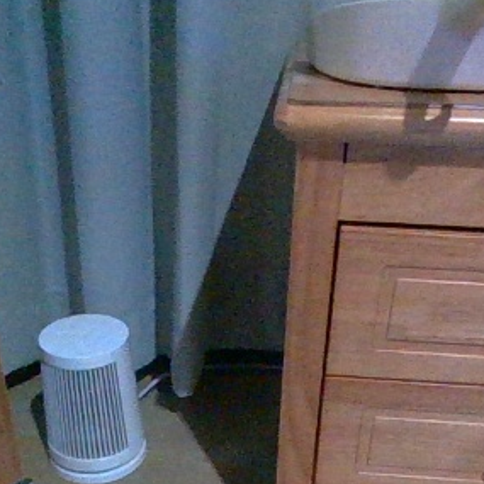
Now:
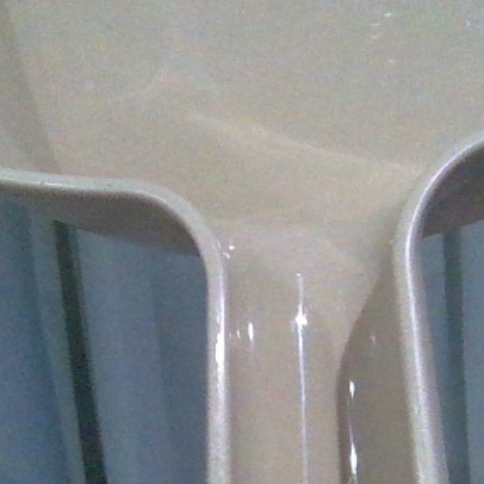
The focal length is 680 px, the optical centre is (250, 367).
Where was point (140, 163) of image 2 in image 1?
out of view
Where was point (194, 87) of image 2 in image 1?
out of view
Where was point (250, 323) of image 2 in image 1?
out of view
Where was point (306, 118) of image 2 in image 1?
out of view
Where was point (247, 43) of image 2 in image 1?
out of view
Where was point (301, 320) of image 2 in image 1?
out of view
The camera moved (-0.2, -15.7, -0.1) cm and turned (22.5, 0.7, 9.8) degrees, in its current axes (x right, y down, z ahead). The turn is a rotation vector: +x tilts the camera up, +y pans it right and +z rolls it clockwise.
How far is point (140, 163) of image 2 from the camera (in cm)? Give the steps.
Same point in image 1: out of view, so can't triangulate
Depth ~ 17.7 cm
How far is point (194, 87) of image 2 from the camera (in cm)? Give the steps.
Same point in image 1: out of view, so can't triangulate
Depth ~ 18.2 cm
